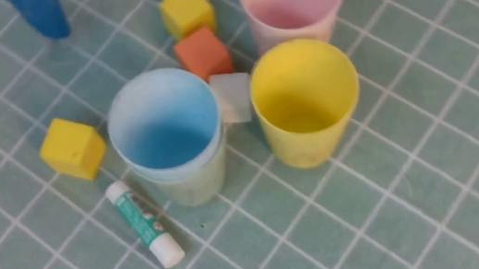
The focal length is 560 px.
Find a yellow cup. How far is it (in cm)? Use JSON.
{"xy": [305, 84], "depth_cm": 47.2}
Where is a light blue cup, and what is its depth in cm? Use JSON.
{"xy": [165, 119], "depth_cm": 43.0}
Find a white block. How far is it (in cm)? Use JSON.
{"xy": [231, 88], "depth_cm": 49.1}
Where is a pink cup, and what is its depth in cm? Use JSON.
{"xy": [288, 5], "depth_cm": 50.2}
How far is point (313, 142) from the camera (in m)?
0.419
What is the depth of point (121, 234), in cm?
48.8
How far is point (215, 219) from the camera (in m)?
0.486
